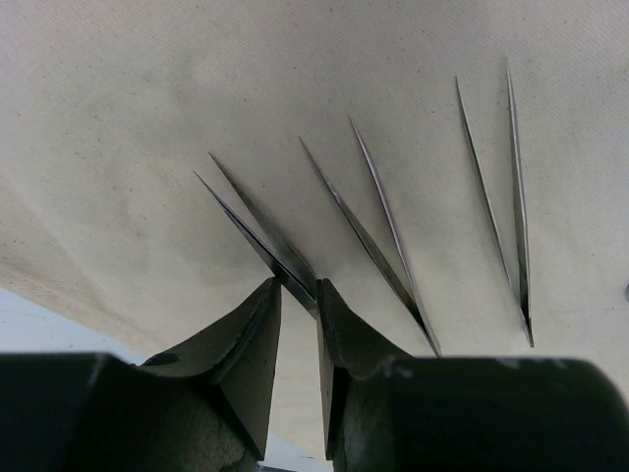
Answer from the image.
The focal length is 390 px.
Distance from the end of the fingers to the tweezers at <273, 242>, please. Measure in millimetres. Roughly is fine. Tell me briefly. Looks like 20 mm.
Determine whether the cloth sheet at <146, 117> is within 40 mm of the end-effector fingertips. (yes/no) no
